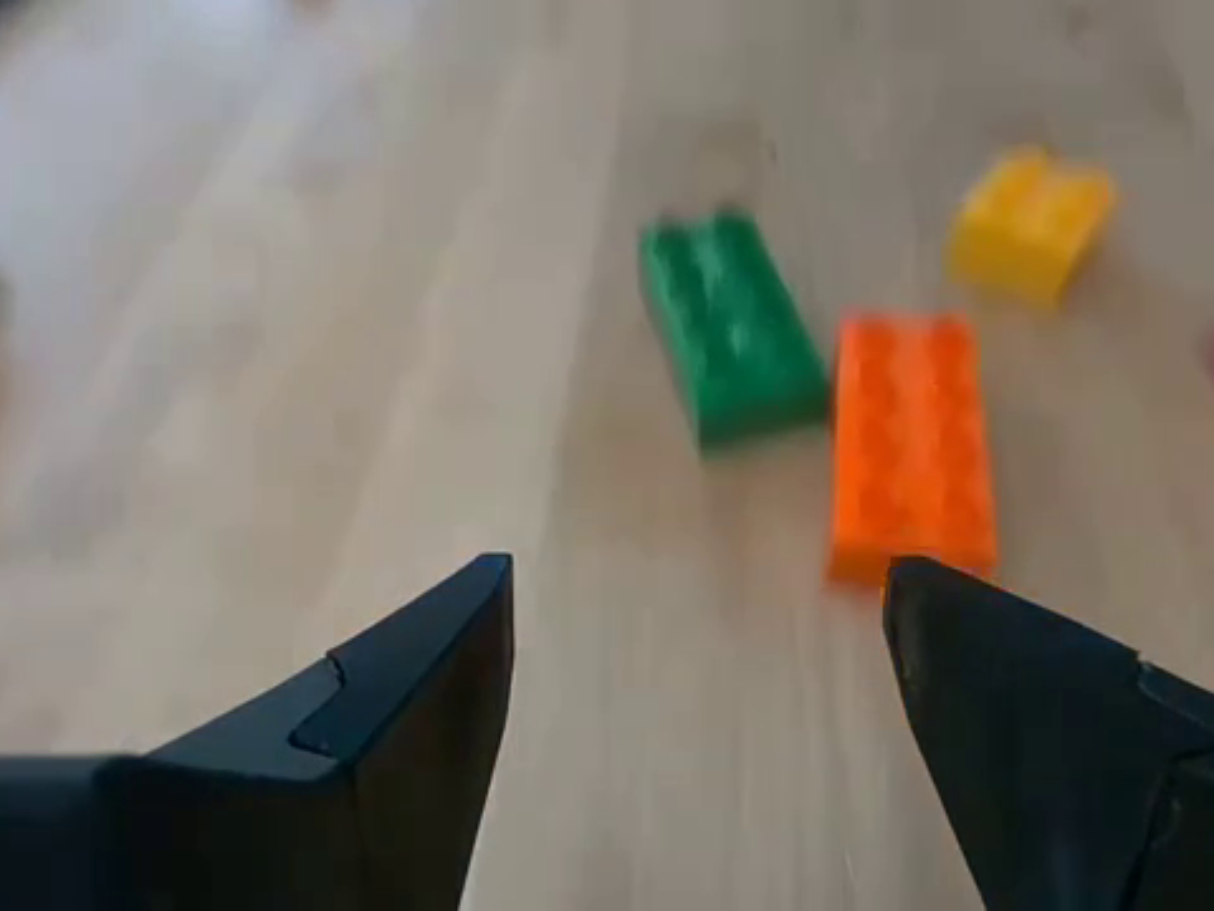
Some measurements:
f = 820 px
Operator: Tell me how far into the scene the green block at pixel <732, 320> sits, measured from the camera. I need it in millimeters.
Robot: 201
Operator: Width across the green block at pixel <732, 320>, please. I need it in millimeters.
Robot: 33
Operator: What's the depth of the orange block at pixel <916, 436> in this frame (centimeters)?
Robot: 17.6
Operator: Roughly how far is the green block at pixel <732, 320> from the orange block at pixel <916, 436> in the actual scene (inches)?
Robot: 2.1
